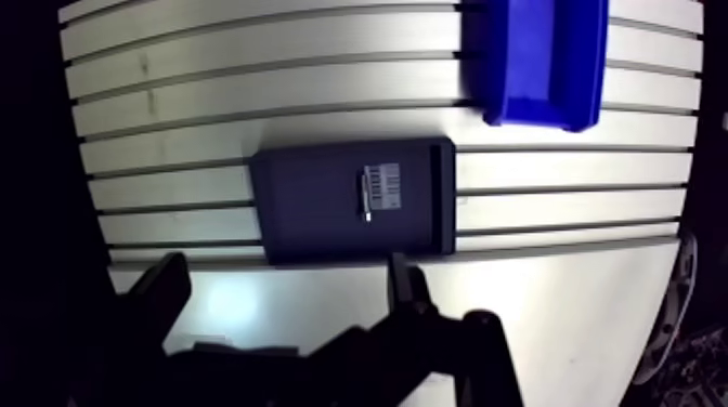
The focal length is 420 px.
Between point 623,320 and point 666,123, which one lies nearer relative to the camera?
point 666,123

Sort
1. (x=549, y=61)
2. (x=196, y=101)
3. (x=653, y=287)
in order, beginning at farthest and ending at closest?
(x=653, y=287) → (x=196, y=101) → (x=549, y=61)

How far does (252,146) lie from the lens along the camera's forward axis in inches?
17.10

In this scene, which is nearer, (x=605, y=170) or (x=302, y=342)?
(x=605, y=170)

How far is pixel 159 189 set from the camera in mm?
456

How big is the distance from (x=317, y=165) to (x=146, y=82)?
0.728 feet

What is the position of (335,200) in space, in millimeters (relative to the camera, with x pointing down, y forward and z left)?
(-15, 452, 27)

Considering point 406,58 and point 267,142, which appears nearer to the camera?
point 406,58

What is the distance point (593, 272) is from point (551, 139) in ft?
0.624

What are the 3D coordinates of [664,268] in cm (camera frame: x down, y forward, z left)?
(7.7, 46.9, -43.2)

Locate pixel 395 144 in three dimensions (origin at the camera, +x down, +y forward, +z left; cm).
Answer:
(-7.0, 41.0, -3.6)

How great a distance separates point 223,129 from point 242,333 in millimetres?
271

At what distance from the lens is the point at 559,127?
381 mm

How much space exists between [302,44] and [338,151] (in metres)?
0.115

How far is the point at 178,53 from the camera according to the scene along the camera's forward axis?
0.392 metres

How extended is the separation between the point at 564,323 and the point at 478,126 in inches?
11.91

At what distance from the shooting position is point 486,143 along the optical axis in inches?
16.78

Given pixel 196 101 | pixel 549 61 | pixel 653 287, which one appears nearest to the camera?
pixel 549 61

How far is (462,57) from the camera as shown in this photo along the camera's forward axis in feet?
1.304

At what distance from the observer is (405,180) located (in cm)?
43.9

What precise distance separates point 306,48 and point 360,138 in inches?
4.31

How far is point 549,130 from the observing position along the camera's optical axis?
1.368ft

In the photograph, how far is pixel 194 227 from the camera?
18.69 inches
